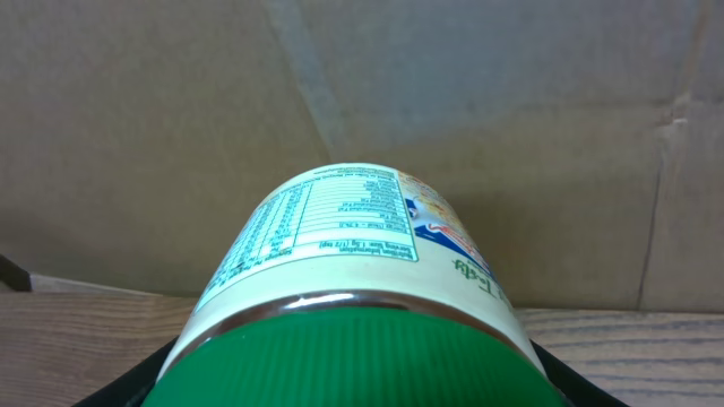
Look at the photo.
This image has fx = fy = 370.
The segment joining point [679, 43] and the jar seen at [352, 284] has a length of 140 millimetres.
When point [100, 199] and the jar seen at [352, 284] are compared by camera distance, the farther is point [100, 199].
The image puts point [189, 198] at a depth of 250 millimetres.
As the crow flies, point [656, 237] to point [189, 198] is 271 millimetres.
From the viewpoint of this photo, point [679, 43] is 122 millimetres away.
